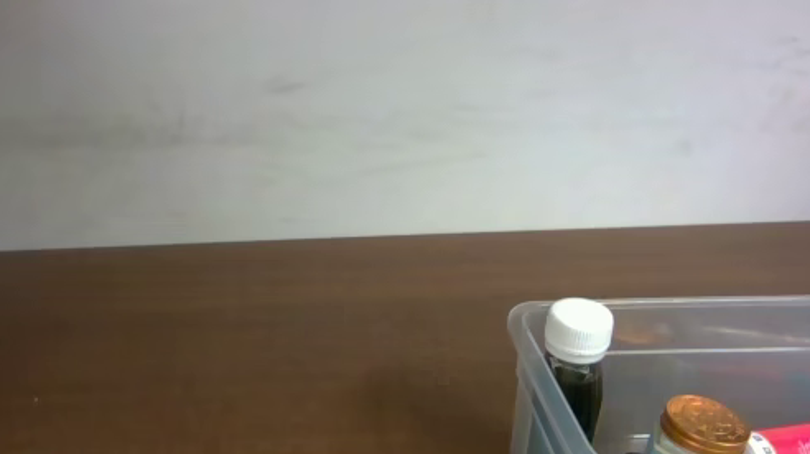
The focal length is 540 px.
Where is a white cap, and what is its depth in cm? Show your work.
Pixel: (578, 331)
Opposite edges: (545, 330), (611, 330)
Size in the image = 611 - 545 = 66 px
Real size ≈ 2.9 cm
Depth = focal length × real size / size in the image = 540 × 2.9 / 66 = 23.7 cm
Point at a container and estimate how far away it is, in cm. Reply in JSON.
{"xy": [779, 356], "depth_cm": 31.0}
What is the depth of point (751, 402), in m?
0.324
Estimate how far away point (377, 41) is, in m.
0.540
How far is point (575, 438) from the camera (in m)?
0.210
